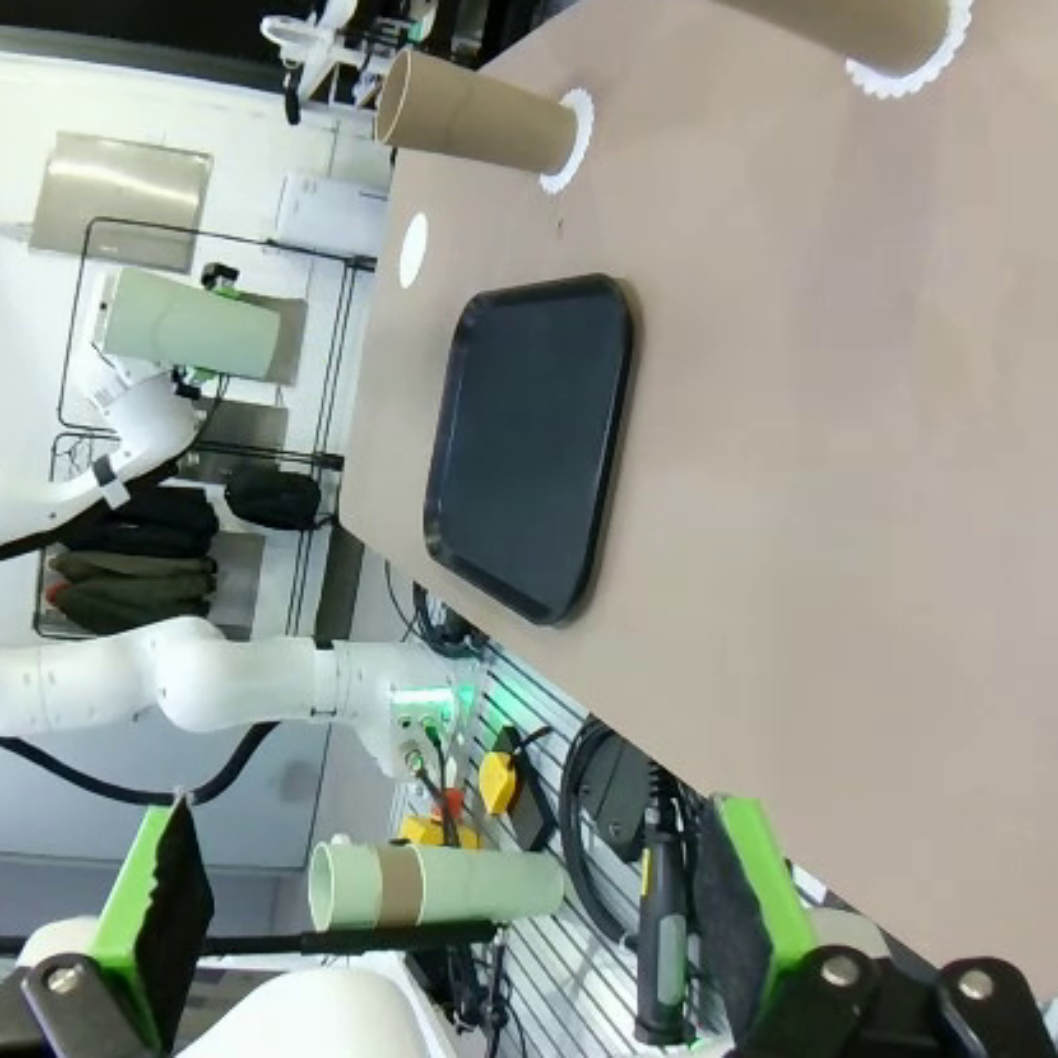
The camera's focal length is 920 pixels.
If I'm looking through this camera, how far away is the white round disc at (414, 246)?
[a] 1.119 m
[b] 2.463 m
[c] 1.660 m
a
